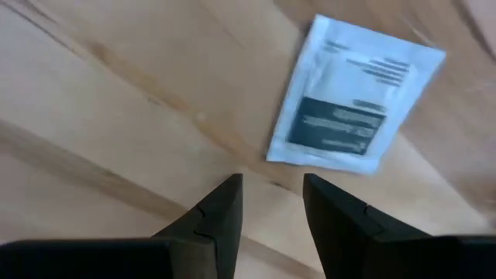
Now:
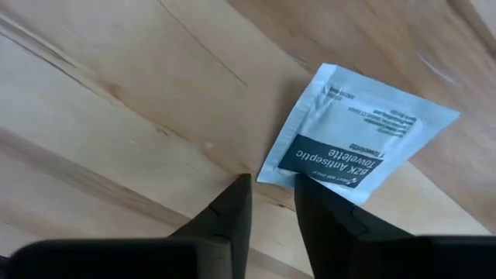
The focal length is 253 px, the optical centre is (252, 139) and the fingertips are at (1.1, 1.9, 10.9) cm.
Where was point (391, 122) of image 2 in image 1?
[387, 70]
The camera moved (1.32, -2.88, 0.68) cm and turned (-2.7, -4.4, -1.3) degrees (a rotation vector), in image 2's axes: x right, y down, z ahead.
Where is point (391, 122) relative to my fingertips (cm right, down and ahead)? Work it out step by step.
Same point in image 1: (387, 70)
Lens distortion: small
Without the rotation = (387, 70) rotated by (2.7, 4.4, 1.3) degrees = (417, 57)
Shift in y = 57 - 122 = -65 px
Pixels from centre = 57 - 139 = -82 px
Depth = (focal length * move down - pixels from centre * move ahead) / shift = (253 * (-2.88) - (-82) * 0.68) / (-65) = (-728.64 - (-55.76)) / (-65) = -672.88 / (-65) = 10.4 cm
Right of the camera = (x - centre x) * depth / focal length = (391 - 252) * 10.4 / 253 = 5.7 cm
Down from the camera = (y - centre y) * depth / focal length = (122 - 139) * 10.4 / 253 = -0.7 cm
Offset = (right, down, depth) - fingertips = (5.7, -0.7, 10.4) - (1.1, 1.9, 10.9) = (4.6, -2.6, -0.5) cm
If I closed now, would that point be between the fingertips? no
